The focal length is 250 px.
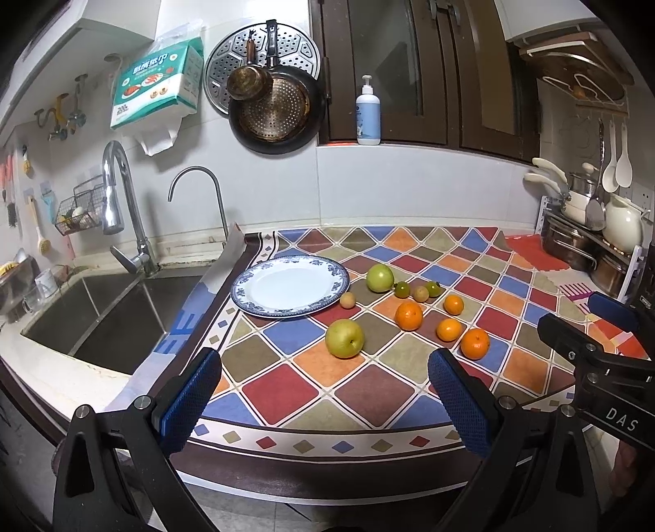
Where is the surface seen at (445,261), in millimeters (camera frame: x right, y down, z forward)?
(275, -38, 525)

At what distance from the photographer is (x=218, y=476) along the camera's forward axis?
0.17 m

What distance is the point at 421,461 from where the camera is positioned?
17.5 centimetres

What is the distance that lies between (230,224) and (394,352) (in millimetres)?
537

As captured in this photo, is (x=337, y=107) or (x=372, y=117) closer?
(x=372, y=117)

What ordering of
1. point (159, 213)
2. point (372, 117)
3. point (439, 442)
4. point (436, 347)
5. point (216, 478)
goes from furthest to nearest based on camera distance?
1. point (159, 213)
2. point (372, 117)
3. point (436, 347)
4. point (439, 442)
5. point (216, 478)

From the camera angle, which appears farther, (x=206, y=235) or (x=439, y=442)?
(x=206, y=235)

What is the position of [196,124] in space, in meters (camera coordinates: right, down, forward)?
(-0.327, -0.392, 0.495)

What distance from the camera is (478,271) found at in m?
0.48

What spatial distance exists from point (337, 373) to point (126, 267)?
0.60 m

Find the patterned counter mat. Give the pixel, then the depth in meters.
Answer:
(369,389), 0.262 meters

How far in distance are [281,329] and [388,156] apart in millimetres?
472

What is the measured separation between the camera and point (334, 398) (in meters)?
0.25

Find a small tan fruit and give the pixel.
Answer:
[347,300]

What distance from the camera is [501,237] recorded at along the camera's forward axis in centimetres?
58.9

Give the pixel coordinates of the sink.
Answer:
(94, 315)

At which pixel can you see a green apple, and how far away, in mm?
(380,277), 414 mm

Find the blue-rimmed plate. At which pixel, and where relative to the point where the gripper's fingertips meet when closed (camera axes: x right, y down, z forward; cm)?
[290, 287], offset (-6.4, -1.8, 33.2)

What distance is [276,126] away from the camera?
1.572ft

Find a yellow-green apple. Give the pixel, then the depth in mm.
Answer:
(345, 339), 288 mm

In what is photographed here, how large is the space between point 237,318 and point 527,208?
34.20 inches

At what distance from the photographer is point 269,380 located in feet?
0.92

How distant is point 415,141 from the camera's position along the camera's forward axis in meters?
0.59
